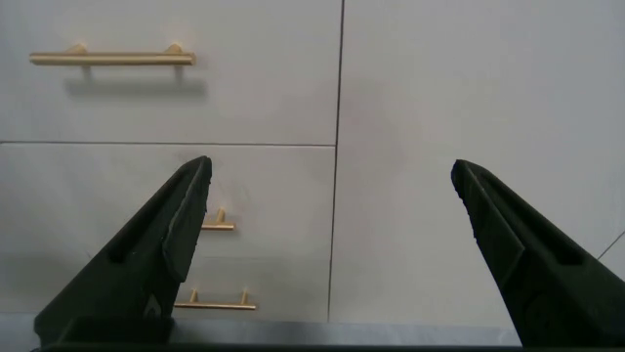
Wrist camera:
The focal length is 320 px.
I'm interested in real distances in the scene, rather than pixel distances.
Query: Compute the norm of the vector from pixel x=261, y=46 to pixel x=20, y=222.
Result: Around 46.5 cm.
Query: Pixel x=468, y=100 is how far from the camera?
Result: Estimated at 32.3 cm.
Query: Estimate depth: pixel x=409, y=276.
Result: Roughly 55.1 cm from the viewpoint.
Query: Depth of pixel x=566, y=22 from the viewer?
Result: That's 27.4 cm.
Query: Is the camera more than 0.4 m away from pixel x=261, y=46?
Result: no
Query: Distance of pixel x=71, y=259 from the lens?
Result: Close to 54.4 cm.
